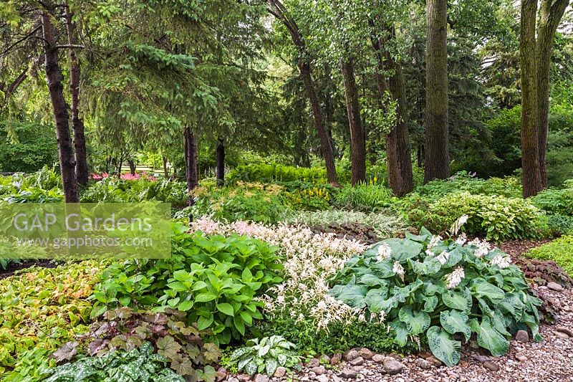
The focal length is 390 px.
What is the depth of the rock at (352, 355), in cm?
247.3
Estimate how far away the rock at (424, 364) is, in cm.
242.2
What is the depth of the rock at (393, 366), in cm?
234.4
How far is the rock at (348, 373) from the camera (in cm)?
230.1
